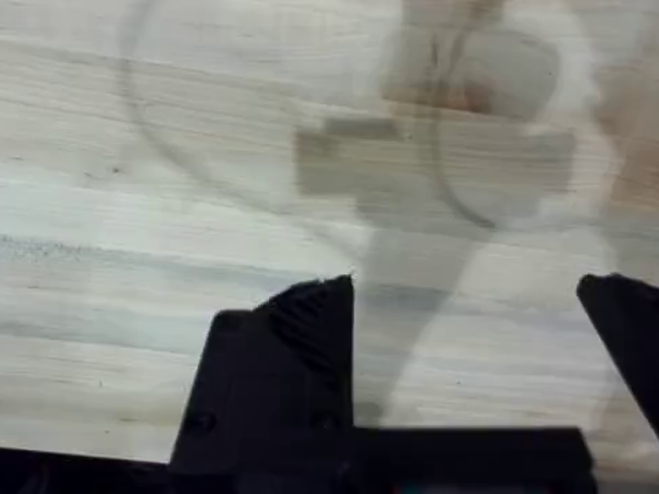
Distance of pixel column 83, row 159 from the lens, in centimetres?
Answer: 35.9 cm.
